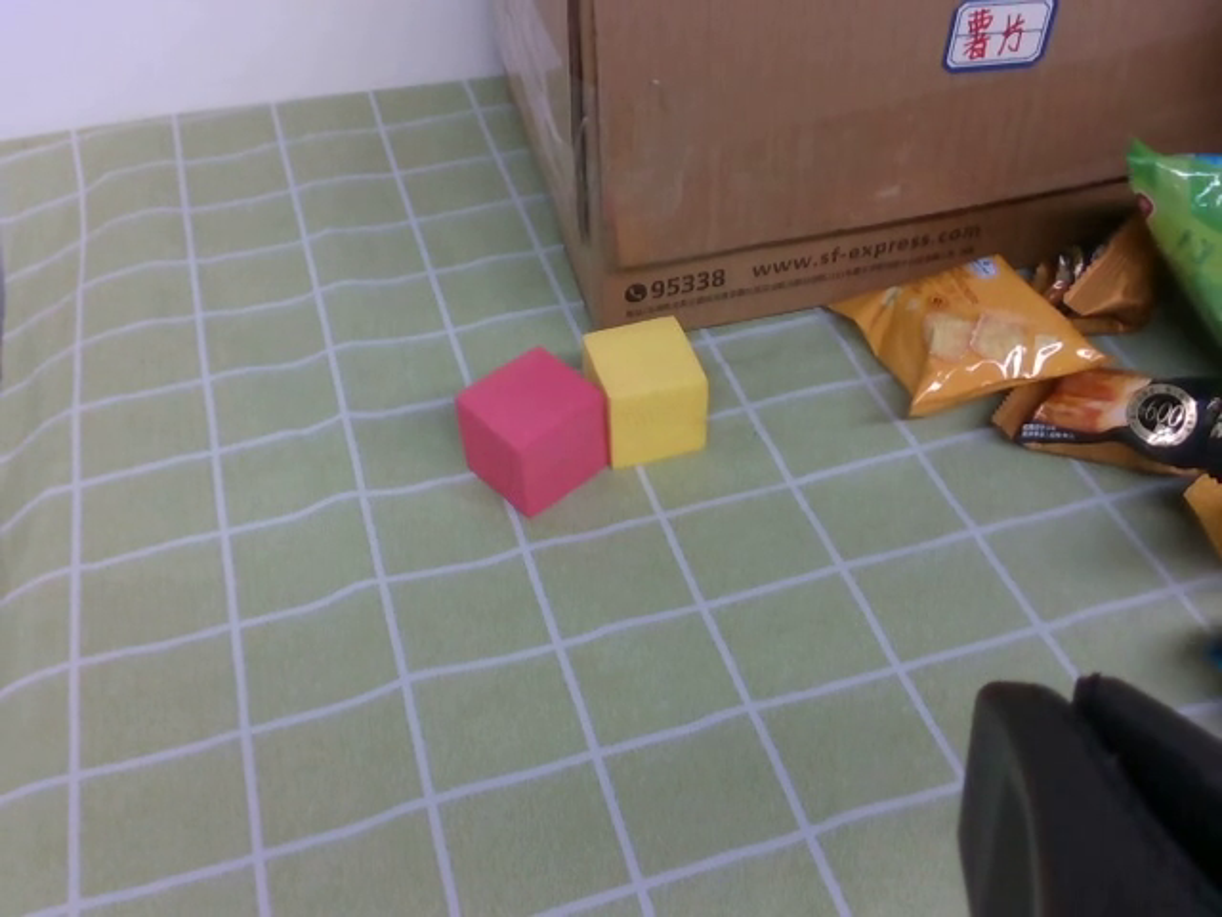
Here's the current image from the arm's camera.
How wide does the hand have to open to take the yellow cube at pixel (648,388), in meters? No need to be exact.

Maybe 0.04 meters.

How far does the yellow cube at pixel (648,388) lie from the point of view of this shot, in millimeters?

Estimated at 399 millimeters.

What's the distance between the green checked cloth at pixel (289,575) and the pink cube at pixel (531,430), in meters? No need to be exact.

I get 0.10 meters.

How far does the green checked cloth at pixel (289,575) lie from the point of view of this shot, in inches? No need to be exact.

Around 15 inches.

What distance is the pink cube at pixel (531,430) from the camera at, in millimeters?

Looks like 386 millimeters.

